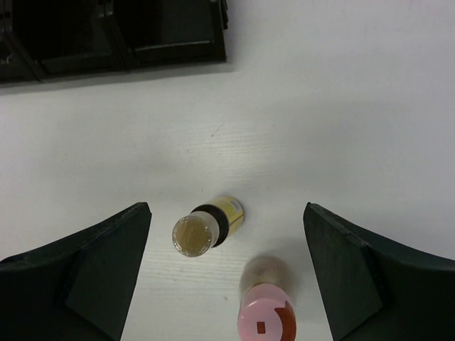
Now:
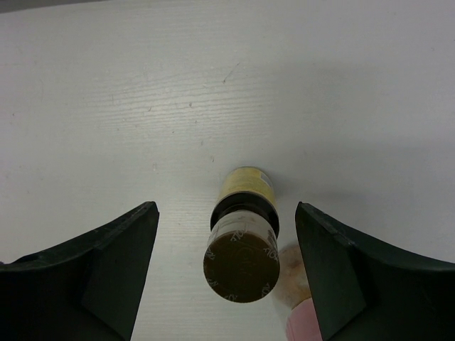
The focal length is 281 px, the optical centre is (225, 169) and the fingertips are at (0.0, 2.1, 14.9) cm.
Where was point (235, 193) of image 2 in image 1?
[204, 205]
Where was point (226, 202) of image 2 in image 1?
[198, 207]
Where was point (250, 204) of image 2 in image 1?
[212, 211]
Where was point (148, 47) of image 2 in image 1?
[162, 111]
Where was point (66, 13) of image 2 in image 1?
[109, 90]
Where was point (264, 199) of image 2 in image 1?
[223, 212]
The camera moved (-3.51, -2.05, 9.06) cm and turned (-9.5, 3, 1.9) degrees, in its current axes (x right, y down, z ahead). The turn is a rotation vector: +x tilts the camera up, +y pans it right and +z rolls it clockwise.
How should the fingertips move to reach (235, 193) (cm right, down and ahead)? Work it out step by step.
Same point in image 1: (204, 205)
Lens distortion: small
Corrected for the turn = (204, 205) rotated by (9.5, -3, -1.9) degrees = (190, 159)
Disparity in x = 190 - 235 = -45 px
Pixels from centre = 190 - 225 = -35 px
Depth = (focal length * move right - pixels from centre * move ahead) / disparity = (281 * (-3.51) - (-35) * 9.06) / (-45) = (-986.31 - (-317.1)) / (-45) = -669.21 / (-45) = 14.9 cm
Right of the camera = (x - centre x) * depth / focal length = (235 - 225) * 14.9 / 281 = 0.5 cm
Down from the camera = (y - centre y) * depth / focal length = (193 - 169) * 14.9 / 281 = 1.3 cm
Offset = (right, down, depth) - fingertips = (0.5, 1.3, 14.9) - (0.0, 2.1, 14.9) = (0.5, -0.8, 0.0) cm
If I closed now, would that point be between the fingertips? maybe
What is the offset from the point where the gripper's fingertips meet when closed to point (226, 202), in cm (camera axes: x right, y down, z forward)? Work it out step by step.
Same point in image 1: (198, 207)
Lens distortion: small
Corrected for the turn = (198, 207) rotated by (9.5, -3, -1.9) degrees = (184, 161)
Disparity in x = 184 - 226 = -42 px
Pixels from centre = 184 - 225 = -41 px
Depth = (focal length * move right - pixels from centre * move ahead) / disparity = (281 * (-3.51) - (-41) * 9.06) / (-42) = (-986.31 - (-371.46)) / (-42) = -614.85 / (-42) = 14.6 cm
Right of the camera = (x - centre x) * depth / focal length = (226 - 225) * 14.6 / 281 = 0.1 cm
Down from the camera = (y - centre y) * depth / focal length = (202 - 169) * 14.6 / 281 = 1.7 cm
Offset = (right, down, depth) - fingertips = (0.1, 1.7, 14.6) - (0.0, 2.1, 14.9) = (0.1, -0.4, -0.3) cm
If I closed now, would that point be between the fingertips? yes
